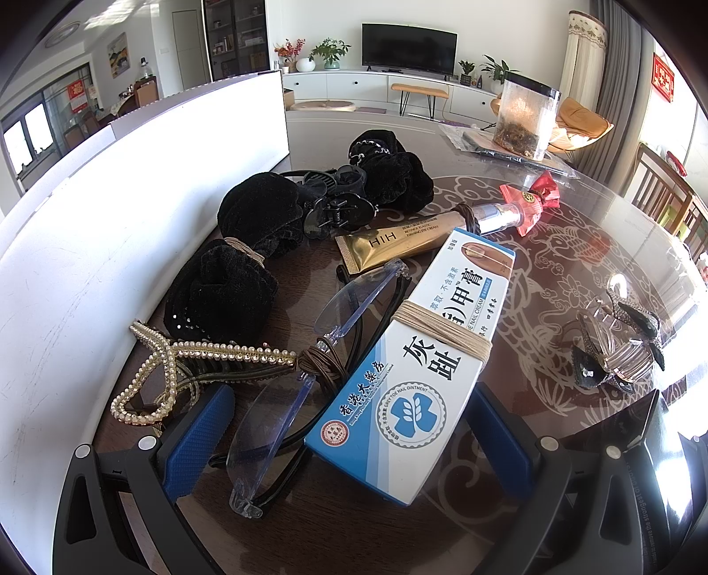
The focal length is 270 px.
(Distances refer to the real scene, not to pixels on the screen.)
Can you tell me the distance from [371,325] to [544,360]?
96 millimetres

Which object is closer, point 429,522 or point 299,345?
point 429,522

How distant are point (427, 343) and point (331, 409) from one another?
0.04 metres

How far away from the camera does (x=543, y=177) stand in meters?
0.21

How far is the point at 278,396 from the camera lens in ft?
0.34

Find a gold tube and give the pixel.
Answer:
(398, 243)

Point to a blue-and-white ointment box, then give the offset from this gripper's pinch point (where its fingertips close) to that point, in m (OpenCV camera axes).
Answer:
(416,367), offset (0.025, -0.013, -0.038)

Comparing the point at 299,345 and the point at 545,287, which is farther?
the point at 545,287

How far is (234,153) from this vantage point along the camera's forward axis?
0.17 meters

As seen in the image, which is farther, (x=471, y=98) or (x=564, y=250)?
(x=471, y=98)

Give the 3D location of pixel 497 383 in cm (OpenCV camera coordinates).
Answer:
(7.0, 3.7, 11.0)

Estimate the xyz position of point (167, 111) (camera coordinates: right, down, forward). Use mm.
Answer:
(-98, -105, 96)

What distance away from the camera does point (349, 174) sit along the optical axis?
0.515 ft

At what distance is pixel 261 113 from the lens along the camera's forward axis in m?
0.18

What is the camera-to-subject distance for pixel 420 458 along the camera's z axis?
0.07 m

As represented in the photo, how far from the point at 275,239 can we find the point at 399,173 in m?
0.09

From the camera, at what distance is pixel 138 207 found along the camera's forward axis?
0.343 feet

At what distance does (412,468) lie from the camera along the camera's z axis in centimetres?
7.0

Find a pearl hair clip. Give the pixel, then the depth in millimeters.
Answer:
(177, 367), 99 millimeters

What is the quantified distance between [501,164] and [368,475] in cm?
34.6

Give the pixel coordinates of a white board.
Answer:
(111, 230)
